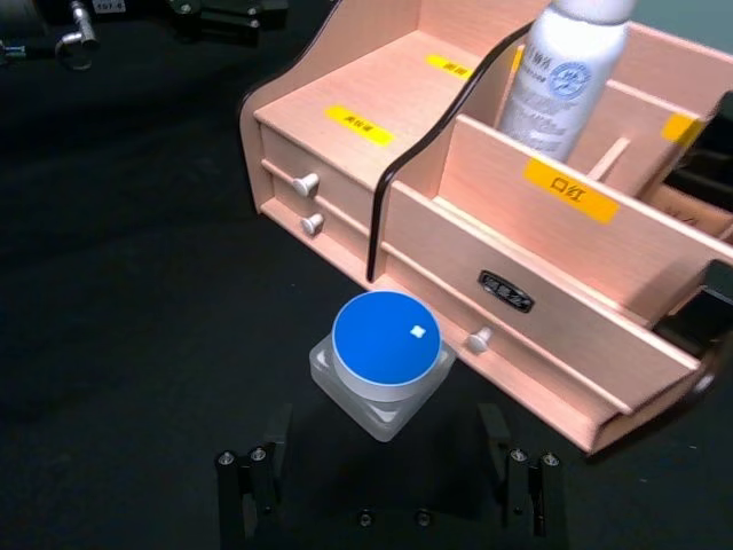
farther from lens, the round blue lid at <384, 355> or the tiered storage box at <379, 80>: tiered storage box
distance from camera to the spot at <234, 369> (millimeters): 263
the spot at <479, 191> range from camera (millimeters): 273
the spot at <230, 225> camera depth (millimeters): 333
camera range to the spot at <218, 297> (millimeters): 294
